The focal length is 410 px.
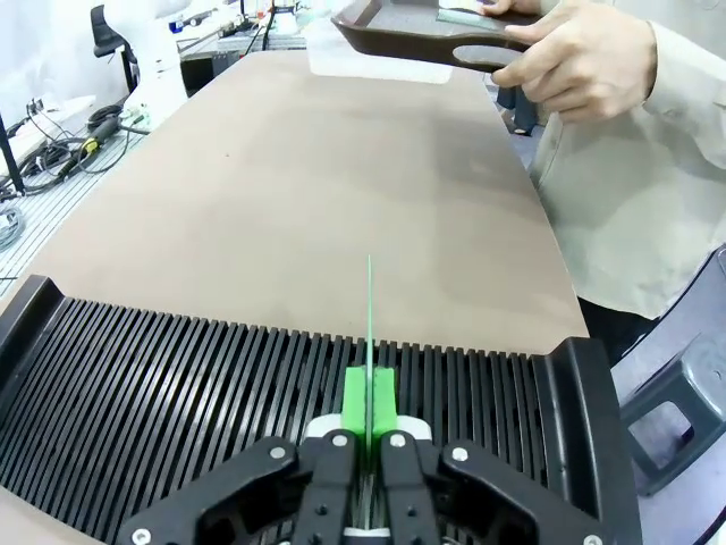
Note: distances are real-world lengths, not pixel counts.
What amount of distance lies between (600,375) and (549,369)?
3.9 cm

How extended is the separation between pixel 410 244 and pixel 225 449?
10.00 inches

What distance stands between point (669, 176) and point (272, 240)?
16.71 inches

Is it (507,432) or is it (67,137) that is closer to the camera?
(507,432)

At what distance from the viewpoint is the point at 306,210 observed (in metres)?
0.428

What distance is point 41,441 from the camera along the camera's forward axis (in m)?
0.210

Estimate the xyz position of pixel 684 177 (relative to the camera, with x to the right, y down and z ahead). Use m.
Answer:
(0.339, -0.113, 0.321)

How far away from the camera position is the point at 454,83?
0.769 metres

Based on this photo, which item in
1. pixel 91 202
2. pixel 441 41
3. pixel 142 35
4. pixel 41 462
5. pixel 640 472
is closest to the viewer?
pixel 41 462

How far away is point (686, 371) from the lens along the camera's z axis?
821 millimetres

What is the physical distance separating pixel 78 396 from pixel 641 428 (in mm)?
1527

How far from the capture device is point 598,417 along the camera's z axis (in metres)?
0.215

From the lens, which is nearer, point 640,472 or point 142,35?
point 142,35

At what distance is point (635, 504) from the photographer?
171 millimetres

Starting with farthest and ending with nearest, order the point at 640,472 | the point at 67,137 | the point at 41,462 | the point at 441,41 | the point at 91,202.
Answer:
the point at 640,472 → the point at 67,137 → the point at 91,202 → the point at 441,41 → the point at 41,462

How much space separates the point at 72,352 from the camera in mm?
262

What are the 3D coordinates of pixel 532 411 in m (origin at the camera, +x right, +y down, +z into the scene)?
(0.113, 0.084, 0.247)

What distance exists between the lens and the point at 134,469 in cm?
20.8

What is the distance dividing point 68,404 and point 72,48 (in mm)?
3244

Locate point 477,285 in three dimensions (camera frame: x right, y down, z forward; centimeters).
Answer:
(10.2, 0.0, 35.5)

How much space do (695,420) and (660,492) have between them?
14.27 inches

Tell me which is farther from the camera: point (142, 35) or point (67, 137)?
point (67, 137)

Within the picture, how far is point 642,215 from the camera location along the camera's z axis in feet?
1.229
